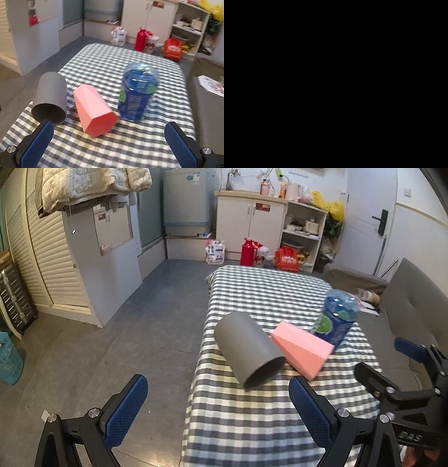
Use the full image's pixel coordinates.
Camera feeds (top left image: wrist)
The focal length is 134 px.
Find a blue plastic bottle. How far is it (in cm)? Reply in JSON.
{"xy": [138, 91], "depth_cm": 22.4}
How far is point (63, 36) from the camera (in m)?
1.598
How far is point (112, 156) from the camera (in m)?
0.215
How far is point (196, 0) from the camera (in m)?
1.317
